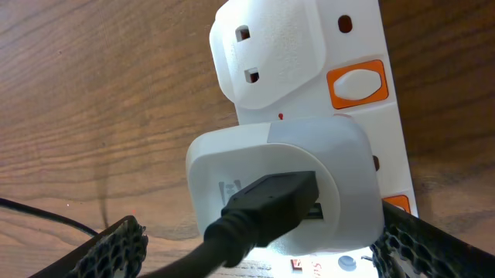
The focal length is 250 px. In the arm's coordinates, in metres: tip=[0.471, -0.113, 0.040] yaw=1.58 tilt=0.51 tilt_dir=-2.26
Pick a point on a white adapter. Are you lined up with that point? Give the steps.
White adapter: pixel (241, 153)
Spot straight below the gripper: (281, 190)
Error right in the picture ≈ 0.003 m
Error up in the picture ≈ 0.031 m
Picture right, in the arm's axes = (cos(yaw), sin(yaw)) = (cos(1.58), sin(1.58)) = (-0.009, 1.000)
Picture up, in the arm's axes = (-sin(yaw), cos(yaw)) = (-1.000, -0.009)
Move = error right × picture right + error up × picture up = 0.003 × (-0.009, 1.000) + 0.031 × (-1.000, -0.009) = (-0.031, 0.003) m
Target = tip + move = (0.471, -0.113) + (-0.031, 0.003) = (0.440, -0.110) m
Length of the move = √((-0.031)² + 0.003²) = 0.031 m
Lined up (within 0.02 m)? 0.031 ≥ 0.02, so no
